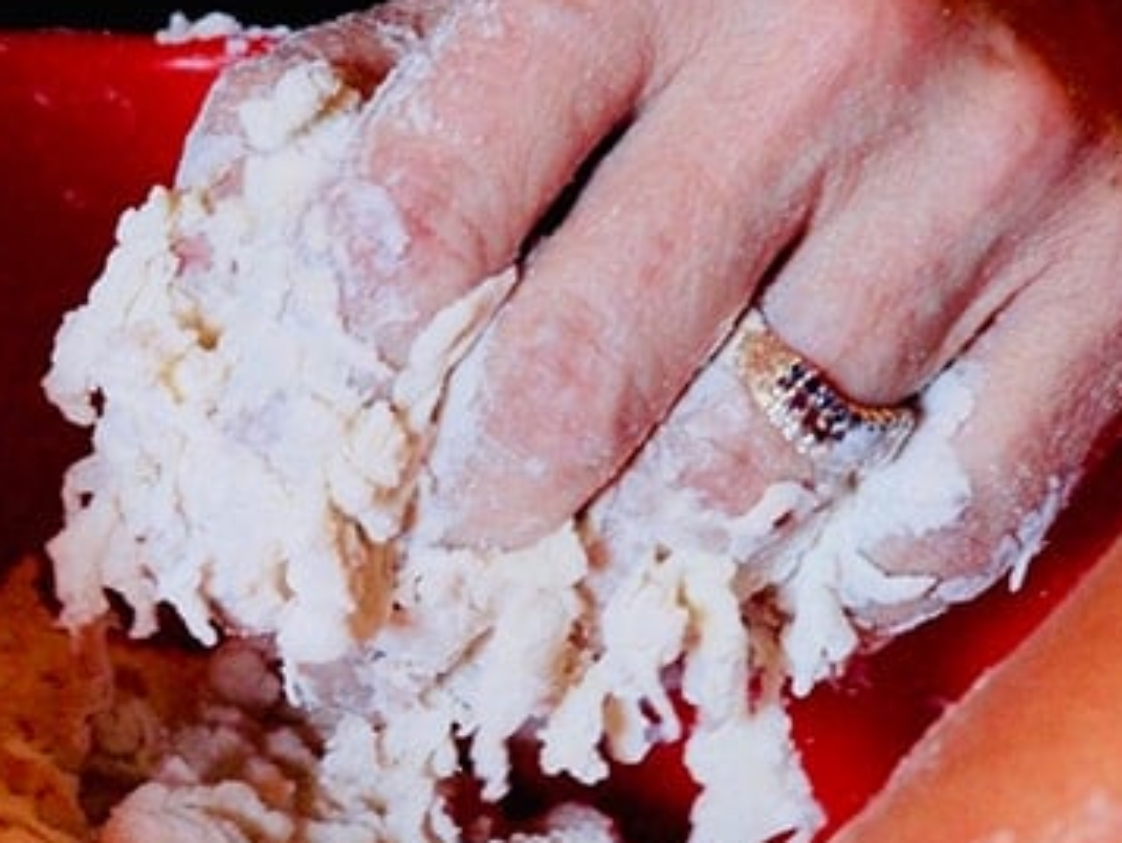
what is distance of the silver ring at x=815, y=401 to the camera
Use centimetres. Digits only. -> 44.6
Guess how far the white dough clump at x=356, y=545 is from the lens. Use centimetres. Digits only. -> 44.9
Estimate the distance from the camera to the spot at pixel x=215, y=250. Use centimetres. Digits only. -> 45.9
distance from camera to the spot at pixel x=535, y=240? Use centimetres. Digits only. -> 44.0
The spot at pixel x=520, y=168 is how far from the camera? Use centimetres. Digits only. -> 43.1
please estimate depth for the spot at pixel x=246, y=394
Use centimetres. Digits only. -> 45.0
